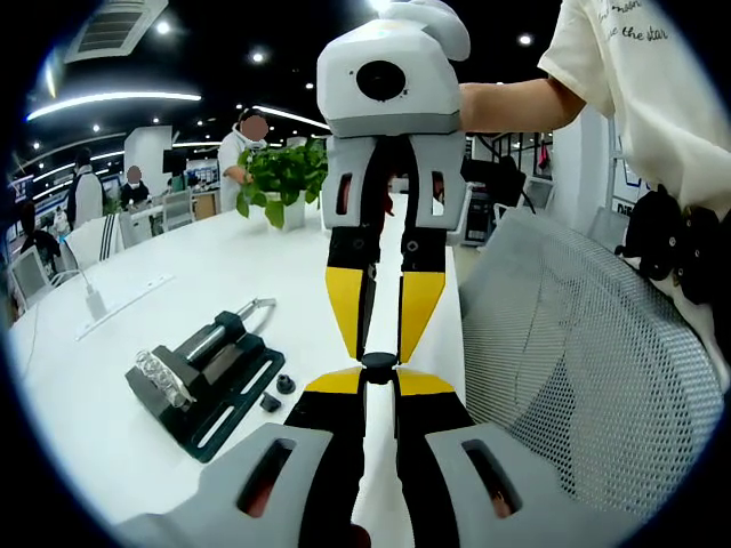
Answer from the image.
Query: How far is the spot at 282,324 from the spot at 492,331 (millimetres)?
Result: Estimated: 263 millimetres.
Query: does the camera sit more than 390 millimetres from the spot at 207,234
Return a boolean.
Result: true
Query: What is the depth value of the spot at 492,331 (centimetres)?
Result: The camera is 25.7 centimetres from the spot at 492,331.
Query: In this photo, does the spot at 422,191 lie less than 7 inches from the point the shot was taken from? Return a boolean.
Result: true
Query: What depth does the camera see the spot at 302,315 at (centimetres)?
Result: Maybe 31.2 centimetres.
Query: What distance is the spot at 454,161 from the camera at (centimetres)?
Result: 11.8 centimetres from the camera.
